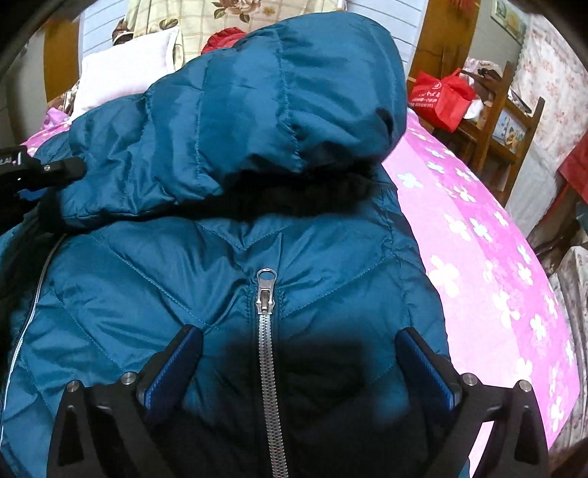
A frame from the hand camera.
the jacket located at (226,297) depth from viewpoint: 11.0 centimeters
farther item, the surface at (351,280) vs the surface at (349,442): The surface at (351,280)
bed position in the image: (482,236)
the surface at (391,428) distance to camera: 6.9 centimeters
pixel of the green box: Not in this picture
